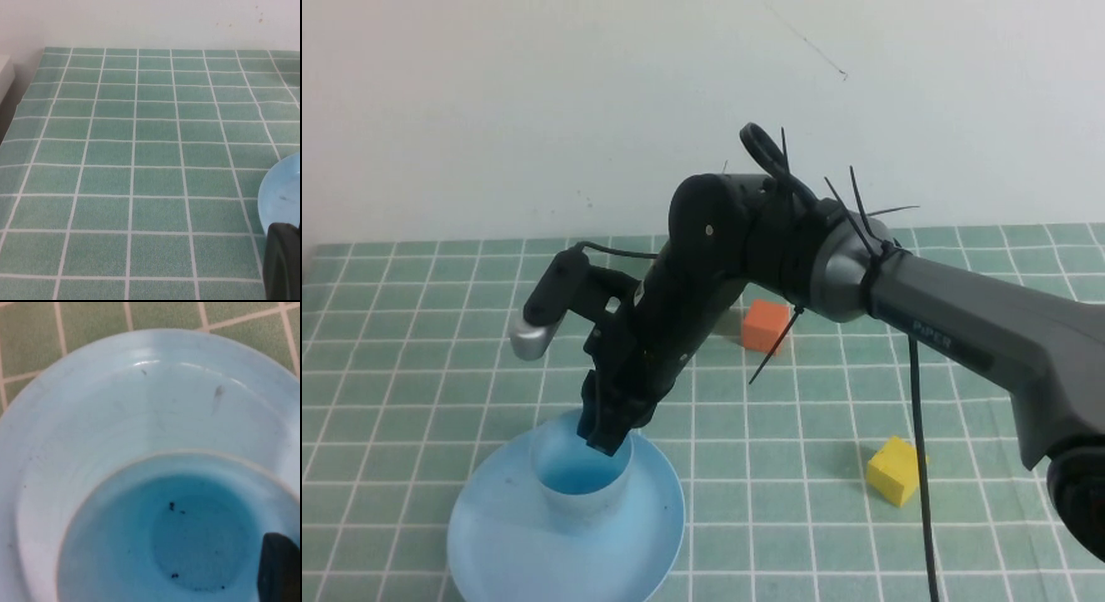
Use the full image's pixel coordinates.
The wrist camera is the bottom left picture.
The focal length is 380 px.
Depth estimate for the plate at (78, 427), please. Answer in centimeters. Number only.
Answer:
21.4
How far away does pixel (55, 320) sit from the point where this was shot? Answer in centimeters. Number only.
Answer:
23.7
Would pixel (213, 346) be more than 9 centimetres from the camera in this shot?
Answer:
yes
